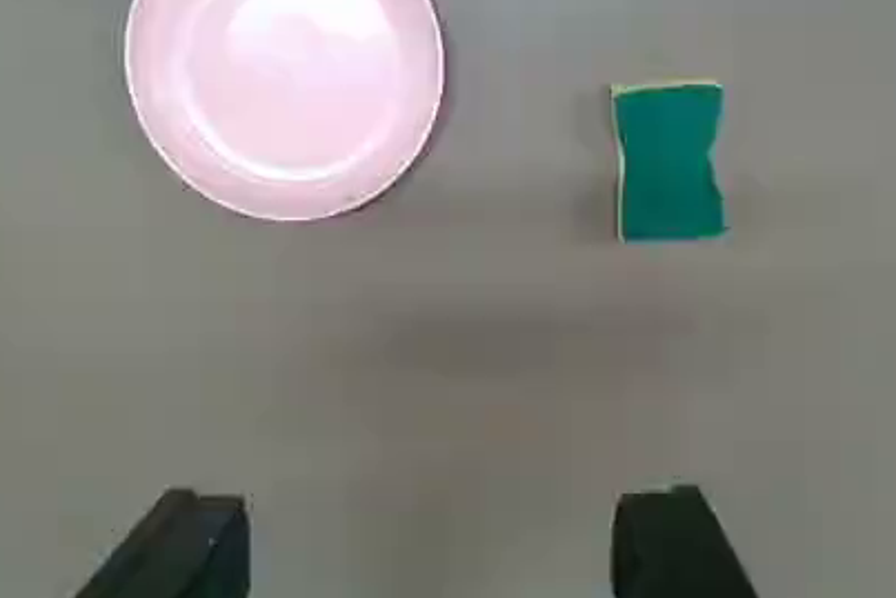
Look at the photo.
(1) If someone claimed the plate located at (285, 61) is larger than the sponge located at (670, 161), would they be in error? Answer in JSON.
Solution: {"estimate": "no"}
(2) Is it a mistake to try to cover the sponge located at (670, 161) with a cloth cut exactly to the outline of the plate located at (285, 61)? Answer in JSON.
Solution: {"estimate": "no"}
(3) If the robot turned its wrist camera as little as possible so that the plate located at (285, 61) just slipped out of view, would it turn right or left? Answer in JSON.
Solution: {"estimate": "right"}
